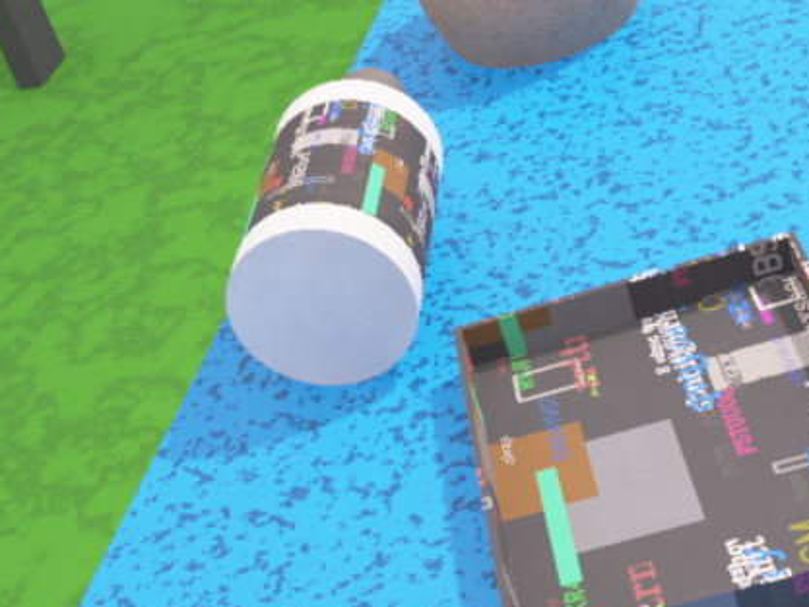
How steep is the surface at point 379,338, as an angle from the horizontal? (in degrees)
Around 90 deg.
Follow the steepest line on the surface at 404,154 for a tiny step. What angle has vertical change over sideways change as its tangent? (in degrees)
Around 59 deg.
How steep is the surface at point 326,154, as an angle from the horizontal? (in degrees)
Around 10 deg.
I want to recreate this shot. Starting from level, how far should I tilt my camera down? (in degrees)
Around 33 deg.
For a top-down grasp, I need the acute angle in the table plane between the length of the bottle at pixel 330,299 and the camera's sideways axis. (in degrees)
Around 84 deg.
